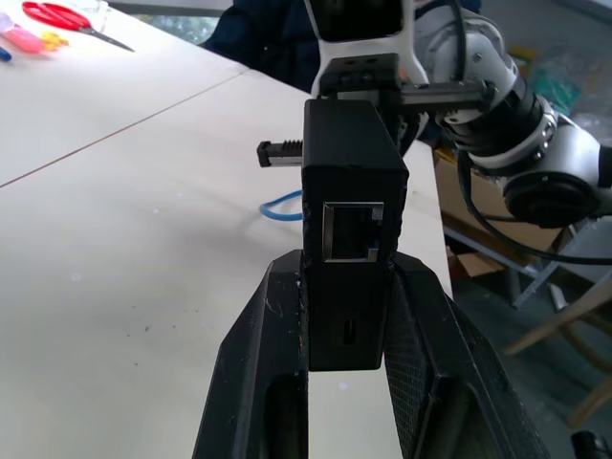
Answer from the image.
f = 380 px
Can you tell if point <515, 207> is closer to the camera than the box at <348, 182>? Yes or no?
No.
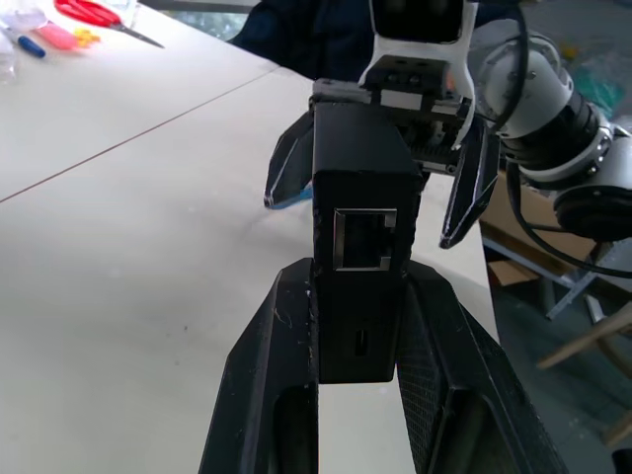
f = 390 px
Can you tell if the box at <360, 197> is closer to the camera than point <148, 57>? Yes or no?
Yes.
